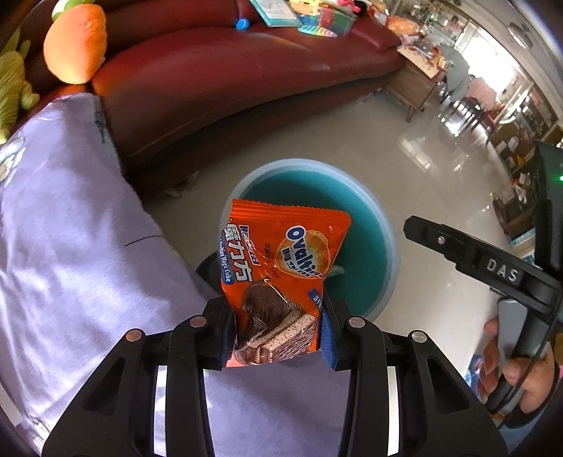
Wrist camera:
Checking the spot at pixel column 93, row 257 against the spot at pixel column 411, row 111, the farther from the camera turns out to be the spot at pixel column 411, row 111.
Measured in 3D, the distance from the spot at pixel column 411, row 111 to the spot at pixel column 408, row 302 is 144.2cm.
The estimated depth of the spot at pixel column 227, row 50 from the camera is 41.9cm.
Seen from the camera, the spot at pixel column 104, row 274 lies at a depth of 12.0cm.
From the look of it, the spot at pixel column 335, row 366 is 6.3cm from the camera.
Along the camera's viewing axis, the spot at pixel column 114, row 199 is 15.6cm out.
A straight line from the spot at pixel column 227, row 50 to the spot at pixel column 93, row 257 would be 58.0cm long.
Along the camera's viewing axis, the spot at pixel column 408, row 302 is 69.4cm out.
